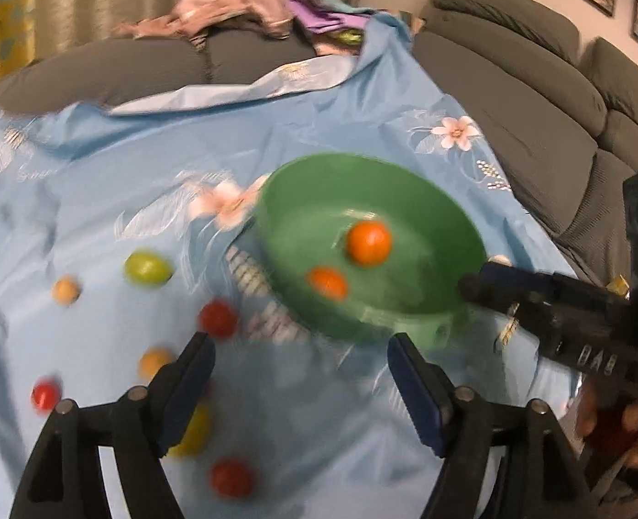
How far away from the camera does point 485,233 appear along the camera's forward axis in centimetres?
40.0

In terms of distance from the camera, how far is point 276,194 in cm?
23.7

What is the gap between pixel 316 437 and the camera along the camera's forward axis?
0.504ft

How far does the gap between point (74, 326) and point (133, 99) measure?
408 millimetres

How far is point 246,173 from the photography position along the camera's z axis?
343mm

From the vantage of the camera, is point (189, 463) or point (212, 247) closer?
point (189, 463)

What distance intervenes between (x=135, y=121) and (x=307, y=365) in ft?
1.603

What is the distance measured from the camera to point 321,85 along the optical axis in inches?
20.28

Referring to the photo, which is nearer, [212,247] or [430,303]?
[212,247]

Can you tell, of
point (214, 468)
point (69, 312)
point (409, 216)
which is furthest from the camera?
point (409, 216)

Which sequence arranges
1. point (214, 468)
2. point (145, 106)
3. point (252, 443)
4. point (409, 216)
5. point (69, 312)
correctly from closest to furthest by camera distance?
point (214, 468), point (252, 443), point (69, 312), point (409, 216), point (145, 106)

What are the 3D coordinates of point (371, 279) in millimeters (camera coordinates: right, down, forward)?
(51, 19, 274)

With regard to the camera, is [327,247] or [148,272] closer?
[148,272]

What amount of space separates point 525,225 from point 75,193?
759 millimetres

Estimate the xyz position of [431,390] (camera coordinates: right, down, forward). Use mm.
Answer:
(34, 39, 73)

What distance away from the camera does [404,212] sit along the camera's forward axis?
31.1cm

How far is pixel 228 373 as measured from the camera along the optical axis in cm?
18.8

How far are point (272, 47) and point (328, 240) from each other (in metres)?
0.493

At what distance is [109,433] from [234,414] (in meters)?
0.133

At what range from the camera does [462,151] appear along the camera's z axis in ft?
1.738

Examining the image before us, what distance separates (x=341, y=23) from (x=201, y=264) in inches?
24.07

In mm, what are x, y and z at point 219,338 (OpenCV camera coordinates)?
(-75, 60, 197)

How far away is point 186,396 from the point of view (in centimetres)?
7.4
